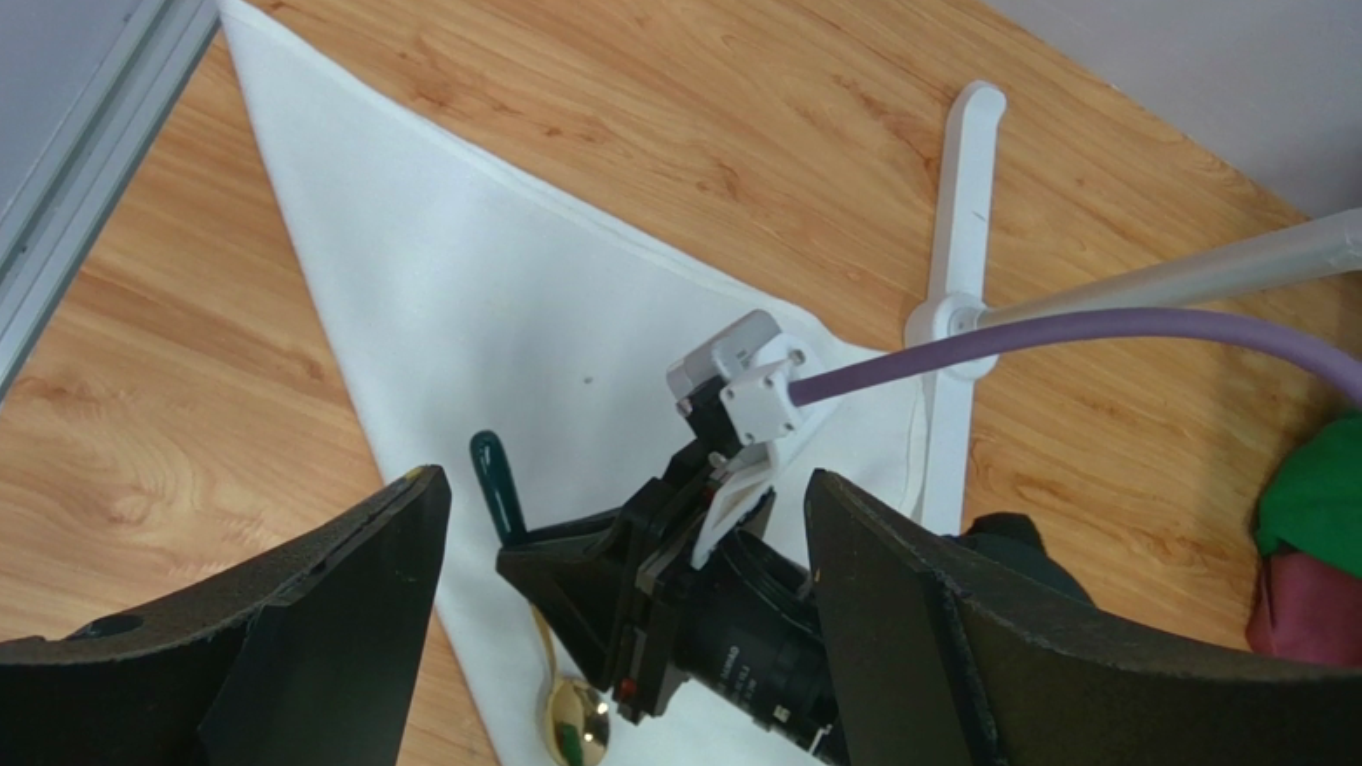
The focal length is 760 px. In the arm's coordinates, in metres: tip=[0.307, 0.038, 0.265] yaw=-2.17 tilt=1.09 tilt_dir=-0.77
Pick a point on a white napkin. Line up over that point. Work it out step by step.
White napkin: pixel (513, 313)
Where the gripper would land: (470, 513)
Offset right in the image ≈ 0.017 m
Offset up in the image ≈ 0.108 m
Image right, in the arm's axes = (cos(yaw), sin(yaw)) = (cos(-2.17), sin(-2.17)) = (-0.564, -0.826)
Image up, in the arm's axes = (-sin(yaw), cos(yaw)) = (0.826, -0.564)
Move = offset right × image right + offset up × image up = 0.017 × (-0.564, -0.826) + 0.108 × (0.826, -0.564) = (0.080, -0.075) m
Target = tip + move = (0.307, 0.038) + (0.080, -0.075) = (0.387, -0.037) m
Distance to move = √(0.080² + (-0.075)²) = 0.110 m
Lined up before the move (within 0.02 m)? 0.110 ≥ 0.02, so no
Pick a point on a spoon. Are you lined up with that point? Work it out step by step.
Spoon: pixel (574, 711)
Where the gripper would land: (470, 513)
Offset right in the image ≈ 0.055 m
Offset up in the image ≈ -0.096 m
Image right, in the arm's axes = (cos(yaw), sin(yaw)) = (cos(-2.17), sin(-2.17)) = (-0.564, -0.826)
Image up, in the arm's axes = (-sin(yaw), cos(yaw)) = (0.826, -0.564)
Move = offset right × image right + offset up × image up = 0.055 × (-0.564, -0.826) + (-0.096) × (0.826, -0.564) = (-0.110, 0.009) m
Target = tip + move = (0.307, 0.038) + (-0.110, 0.009) = (0.197, 0.047) m
Distance to move = √((-0.110)² + 0.009²) = 0.110 m
Lined up (within 0.02 m)? 0.110 ≥ 0.02, so no
